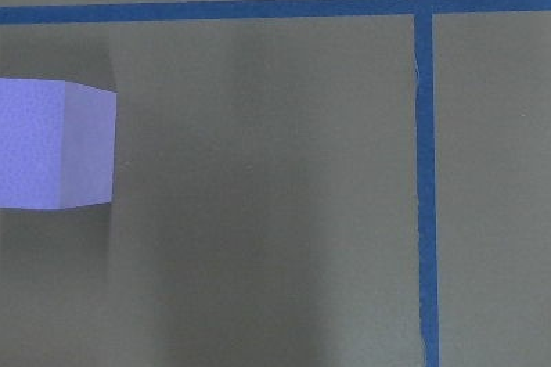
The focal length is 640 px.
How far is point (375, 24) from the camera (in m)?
0.354
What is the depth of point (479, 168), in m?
0.349
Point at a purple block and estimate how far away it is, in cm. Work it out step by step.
Location: (22, 141)
Edge pixels: (22, 208), (28, 79)
Size in the image = sqrt((28 - 22)**2 + (208 - 79)**2) = 129 px
Actual size ~ 6.0 cm
Distance = focal length * actual size / size in the image = 640 * 6.0 / 129 = 29.8 cm
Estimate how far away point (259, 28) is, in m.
0.356
